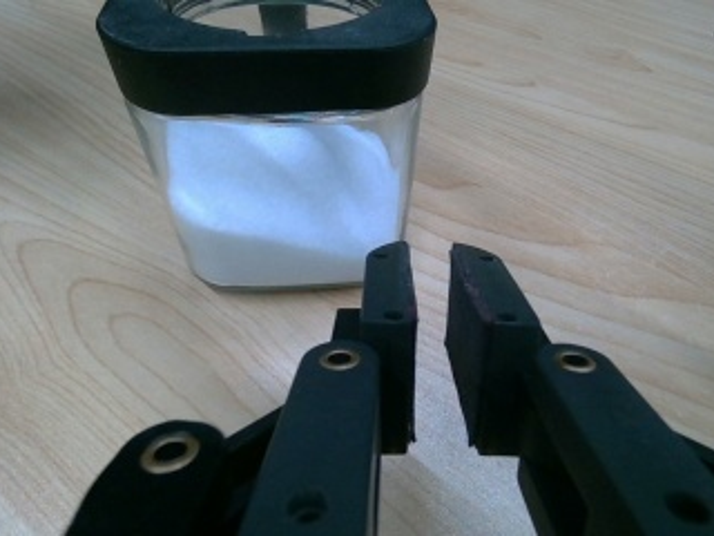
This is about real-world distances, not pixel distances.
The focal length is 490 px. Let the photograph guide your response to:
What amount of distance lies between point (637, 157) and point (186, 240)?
0.636ft

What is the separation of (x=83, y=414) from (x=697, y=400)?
0.17 m

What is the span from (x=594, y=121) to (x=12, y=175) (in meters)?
0.26

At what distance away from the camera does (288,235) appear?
142 mm

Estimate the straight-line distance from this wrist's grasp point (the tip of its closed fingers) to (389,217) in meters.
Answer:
0.04

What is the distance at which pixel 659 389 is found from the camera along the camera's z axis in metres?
0.14

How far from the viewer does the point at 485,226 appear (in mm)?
181

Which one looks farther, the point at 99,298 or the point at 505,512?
the point at 99,298

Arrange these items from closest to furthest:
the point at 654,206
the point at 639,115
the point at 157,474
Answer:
the point at 157,474
the point at 654,206
the point at 639,115

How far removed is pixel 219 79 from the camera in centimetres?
10.1

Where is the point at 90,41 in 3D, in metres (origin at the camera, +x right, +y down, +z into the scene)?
(-0.147, -0.125, 0.277)

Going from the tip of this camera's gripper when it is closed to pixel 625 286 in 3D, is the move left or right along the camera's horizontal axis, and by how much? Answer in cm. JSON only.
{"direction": "right", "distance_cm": 7.7}

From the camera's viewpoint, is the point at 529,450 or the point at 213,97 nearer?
the point at 529,450

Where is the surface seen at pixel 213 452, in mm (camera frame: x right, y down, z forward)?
(-17, 22, 58)

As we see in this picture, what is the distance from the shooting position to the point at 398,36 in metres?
0.10

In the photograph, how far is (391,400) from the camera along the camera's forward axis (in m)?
0.08

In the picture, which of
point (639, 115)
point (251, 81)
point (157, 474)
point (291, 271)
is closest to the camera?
point (157, 474)

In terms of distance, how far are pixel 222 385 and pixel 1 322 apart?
73mm

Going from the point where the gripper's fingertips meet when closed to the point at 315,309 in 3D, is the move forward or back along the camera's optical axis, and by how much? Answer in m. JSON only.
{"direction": "forward", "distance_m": 0.044}

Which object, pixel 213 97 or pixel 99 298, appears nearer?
pixel 213 97

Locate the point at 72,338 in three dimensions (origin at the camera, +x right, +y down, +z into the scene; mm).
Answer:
(-84, 21, 149)

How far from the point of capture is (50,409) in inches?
5.27

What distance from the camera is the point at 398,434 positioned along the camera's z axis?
79 millimetres

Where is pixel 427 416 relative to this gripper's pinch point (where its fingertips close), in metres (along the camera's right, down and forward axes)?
(0.003, 0.034, 0.020)

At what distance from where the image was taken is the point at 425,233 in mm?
179

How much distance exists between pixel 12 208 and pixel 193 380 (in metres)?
0.11

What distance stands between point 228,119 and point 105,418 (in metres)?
0.09
